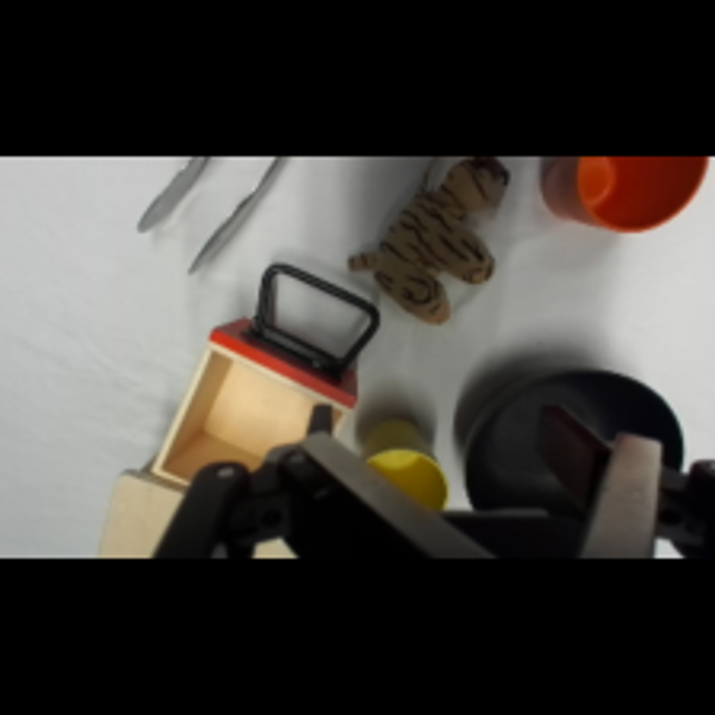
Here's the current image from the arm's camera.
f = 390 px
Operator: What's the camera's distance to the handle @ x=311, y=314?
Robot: 35.8 centimetres
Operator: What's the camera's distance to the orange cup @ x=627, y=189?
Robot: 30.4 centimetres
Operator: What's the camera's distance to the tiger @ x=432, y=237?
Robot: 27.7 centimetres
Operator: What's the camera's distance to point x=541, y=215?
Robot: 32.8 centimetres
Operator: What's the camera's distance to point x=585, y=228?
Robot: 33.0 centimetres
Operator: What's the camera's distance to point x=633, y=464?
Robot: 9.5 centimetres
